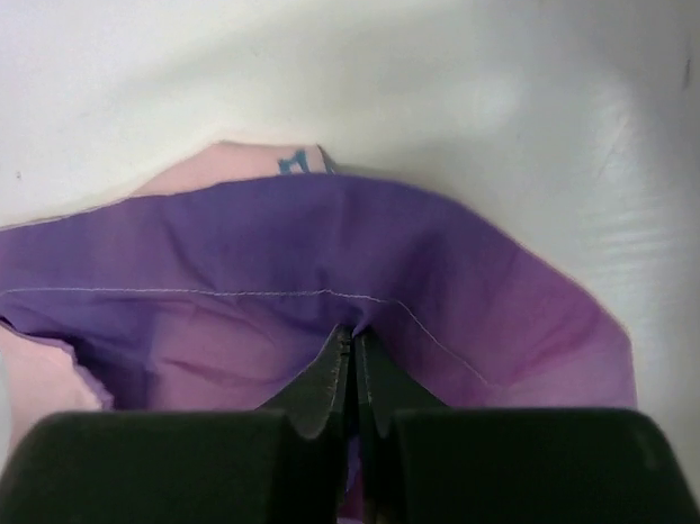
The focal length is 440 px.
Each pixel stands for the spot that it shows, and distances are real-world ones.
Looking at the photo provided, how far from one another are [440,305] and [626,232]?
0.062m

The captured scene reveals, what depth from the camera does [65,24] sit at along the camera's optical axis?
0.620 feet

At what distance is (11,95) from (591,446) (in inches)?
10.77

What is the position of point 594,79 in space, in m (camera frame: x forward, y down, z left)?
(0.125, -0.053, -0.071)

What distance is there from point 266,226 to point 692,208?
0.137m

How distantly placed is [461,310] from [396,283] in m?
0.024

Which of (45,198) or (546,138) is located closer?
(546,138)

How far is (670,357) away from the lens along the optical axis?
142mm

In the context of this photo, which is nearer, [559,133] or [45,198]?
[559,133]

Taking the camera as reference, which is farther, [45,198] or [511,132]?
[45,198]

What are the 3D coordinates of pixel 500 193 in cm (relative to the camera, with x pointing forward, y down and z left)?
(14.6, -2.3, -5.0)

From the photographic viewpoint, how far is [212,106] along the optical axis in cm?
17.6

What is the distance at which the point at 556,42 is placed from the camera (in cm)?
12.6

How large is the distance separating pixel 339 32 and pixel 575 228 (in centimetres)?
10.1

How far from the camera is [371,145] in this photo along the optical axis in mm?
157

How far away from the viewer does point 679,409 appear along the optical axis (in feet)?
0.482

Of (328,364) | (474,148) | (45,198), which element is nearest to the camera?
(328,364)

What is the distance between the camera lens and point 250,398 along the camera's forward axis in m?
0.181

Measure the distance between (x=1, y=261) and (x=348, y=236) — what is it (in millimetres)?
185

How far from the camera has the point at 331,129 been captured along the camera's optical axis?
0.526 feet

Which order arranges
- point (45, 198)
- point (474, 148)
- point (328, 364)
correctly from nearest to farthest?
point (328, 364), point (474, 148), point (45, 198)

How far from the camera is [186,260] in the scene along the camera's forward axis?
0.182 meters

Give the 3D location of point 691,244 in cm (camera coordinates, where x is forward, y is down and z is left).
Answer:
(13.0, -0.5, -10.3)
